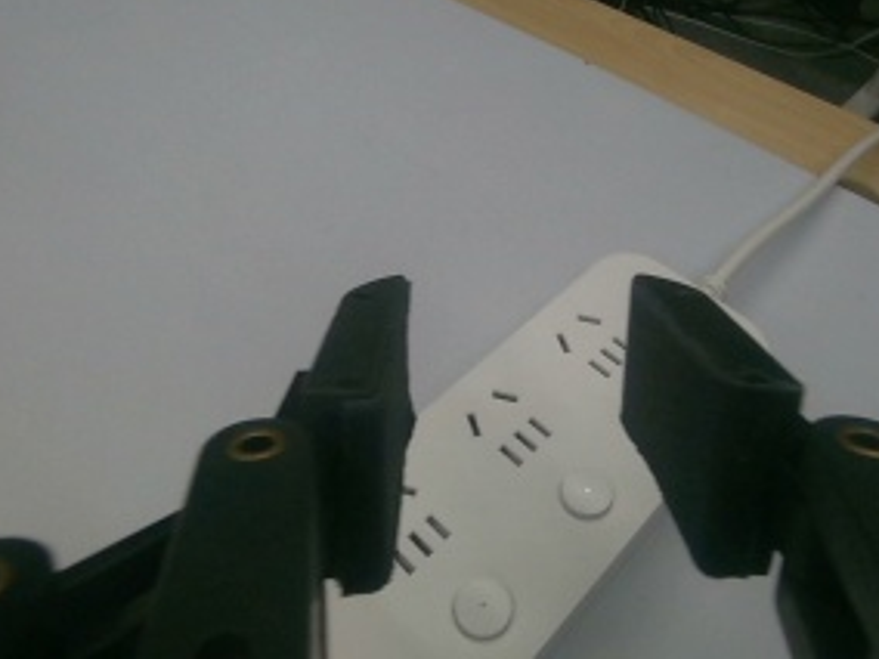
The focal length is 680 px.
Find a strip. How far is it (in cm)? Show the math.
Position in the image: (533, 459)
Endpoints: (431, 406), (618, 558)
Size in the image = sqrt((618 - 431)^2 + (558 - 406)^2) = 241 px
Real size: about 6.6 cm
Depth = focal length * real size / size in the image = 680 * 6.6 / 241 = 18.6 cm
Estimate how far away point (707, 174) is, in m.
0.320
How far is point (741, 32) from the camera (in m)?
1.630
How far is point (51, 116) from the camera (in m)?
0.337
